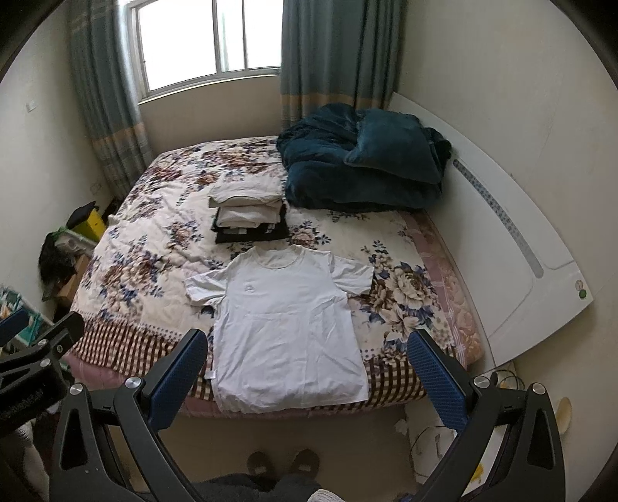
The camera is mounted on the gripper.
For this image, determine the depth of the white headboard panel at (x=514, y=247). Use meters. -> ~0.640 m
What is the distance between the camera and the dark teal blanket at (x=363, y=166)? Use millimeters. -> ~937 mm
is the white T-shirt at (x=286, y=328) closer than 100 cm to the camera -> yes
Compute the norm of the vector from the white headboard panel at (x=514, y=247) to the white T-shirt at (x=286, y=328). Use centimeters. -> ~88.8 cm
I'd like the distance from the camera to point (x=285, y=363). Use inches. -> ~26.5 in
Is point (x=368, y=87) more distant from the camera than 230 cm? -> no
